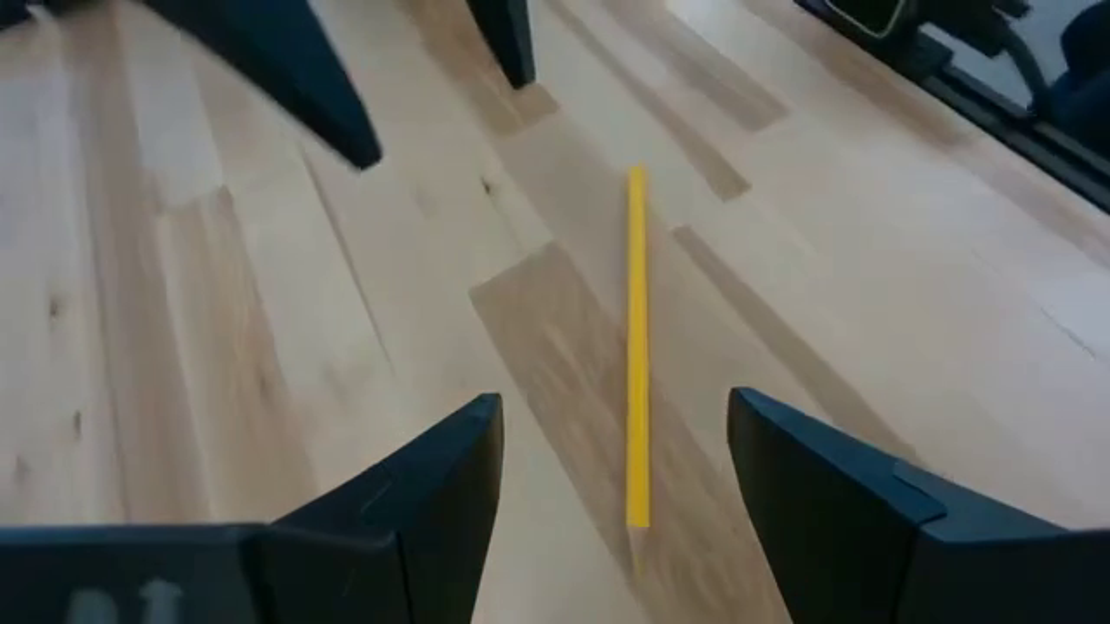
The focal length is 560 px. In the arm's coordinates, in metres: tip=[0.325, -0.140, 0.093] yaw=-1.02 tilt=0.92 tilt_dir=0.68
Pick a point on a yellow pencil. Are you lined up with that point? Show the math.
Yellow pencil: pixel (637, 503)
Going straight down, the gripper lands at: (639, 524)
Offset right in the picture ≈ 0.000 m
Offset up in the picture ≈ 0.006 m
Picture right, in the arm's axes = (cos(yaw), sin(yaw)) = (cos(-1.02), sin(-1.02)) = (0.523, -0.852)
Picture up, in the arm's axes = (-sin(yaw), cos(yaw)) = (0.852, 0.523)
Move = offset right × picture right + offset up × picture up = 0.000 × (0.523, -0.852) + 0.006 × (0.852, 0.523) = (0.005, 0.003) m
New position = tip + move = (0.325, -0.140) + (0.005, 0.003) = (0.330, -0.137) m
Distance to move = √(0.005² + 0.003²) = 0.006 m
Lined up (within 0.02 m)? 0.006 < 0.02, so yes
